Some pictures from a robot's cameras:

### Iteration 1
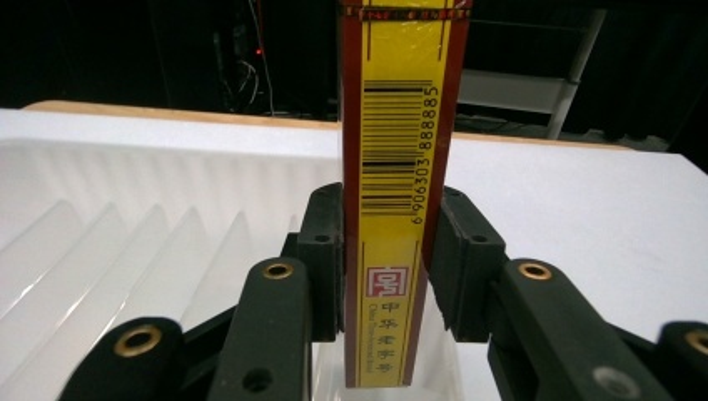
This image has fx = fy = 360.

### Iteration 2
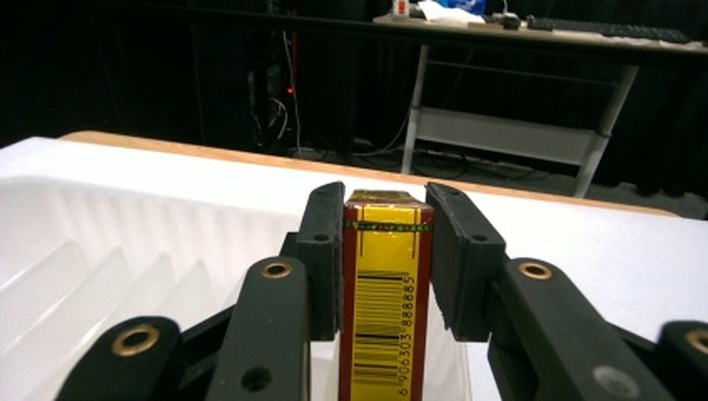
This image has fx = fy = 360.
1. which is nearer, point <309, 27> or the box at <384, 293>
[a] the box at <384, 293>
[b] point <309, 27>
[a] the box at <384, 293>
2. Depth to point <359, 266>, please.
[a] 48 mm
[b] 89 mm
[b] 89 mm
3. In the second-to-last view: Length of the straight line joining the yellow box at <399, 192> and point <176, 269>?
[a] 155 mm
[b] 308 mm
[a] 155 mm
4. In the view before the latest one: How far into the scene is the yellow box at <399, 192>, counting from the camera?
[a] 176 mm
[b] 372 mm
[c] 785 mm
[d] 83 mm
[d] 83 mm
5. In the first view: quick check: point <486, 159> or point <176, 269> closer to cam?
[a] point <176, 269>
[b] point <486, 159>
[a] point <176, 269>
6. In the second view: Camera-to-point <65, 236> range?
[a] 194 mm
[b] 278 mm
[a] 194 mm
